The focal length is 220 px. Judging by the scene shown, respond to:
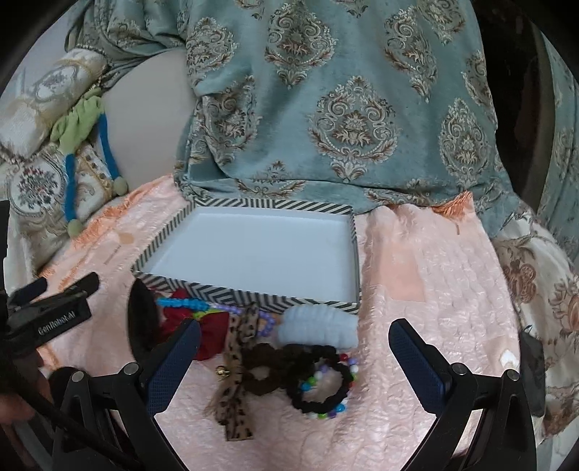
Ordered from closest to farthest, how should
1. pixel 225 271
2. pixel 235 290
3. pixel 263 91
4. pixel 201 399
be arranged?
pixel 201 399 < pixel 235 290 < pixel 225 271 < pixel 263 91

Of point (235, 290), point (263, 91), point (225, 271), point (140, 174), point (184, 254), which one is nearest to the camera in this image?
point (235, 290)

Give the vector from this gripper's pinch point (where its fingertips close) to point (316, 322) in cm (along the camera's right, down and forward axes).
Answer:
(2.4, 2.9, 8.7)

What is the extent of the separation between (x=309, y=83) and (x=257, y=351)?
554 millimetres

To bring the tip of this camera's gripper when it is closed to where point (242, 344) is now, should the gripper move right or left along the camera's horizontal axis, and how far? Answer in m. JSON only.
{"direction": "left", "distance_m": 0.050}

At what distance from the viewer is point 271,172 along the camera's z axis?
20.02 inches

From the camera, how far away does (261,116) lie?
443mm

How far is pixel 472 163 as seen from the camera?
405 mm

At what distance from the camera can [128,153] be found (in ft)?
1.970

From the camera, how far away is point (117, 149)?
0.591 metres

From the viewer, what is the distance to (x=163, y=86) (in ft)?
1.485

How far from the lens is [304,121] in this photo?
1.475 ft

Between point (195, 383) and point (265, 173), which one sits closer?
point (195, 383)

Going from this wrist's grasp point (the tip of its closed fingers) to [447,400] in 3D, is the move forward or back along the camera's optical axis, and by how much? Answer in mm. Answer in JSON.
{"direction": "back", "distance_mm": 80}

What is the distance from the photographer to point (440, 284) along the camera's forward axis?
292 millimetres

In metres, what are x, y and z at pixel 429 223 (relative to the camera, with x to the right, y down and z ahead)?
(0.275, -0.068, 0.381)

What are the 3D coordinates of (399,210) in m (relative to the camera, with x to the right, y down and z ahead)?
(0.230, -0.100, 0.431)

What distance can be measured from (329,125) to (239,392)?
0.519 m

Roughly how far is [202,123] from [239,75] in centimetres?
16.0

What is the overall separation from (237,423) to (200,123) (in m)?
0.607

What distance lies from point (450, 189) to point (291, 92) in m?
0.459

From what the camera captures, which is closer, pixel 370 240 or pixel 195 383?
pixel 195 383

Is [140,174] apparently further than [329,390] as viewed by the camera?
Yes

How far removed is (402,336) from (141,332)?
26.2cm

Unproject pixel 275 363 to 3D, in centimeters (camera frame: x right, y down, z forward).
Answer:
(-1.5, 10.3, 20.1)

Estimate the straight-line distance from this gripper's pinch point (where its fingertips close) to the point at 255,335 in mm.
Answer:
113

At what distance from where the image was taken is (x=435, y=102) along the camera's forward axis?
0.343 metres
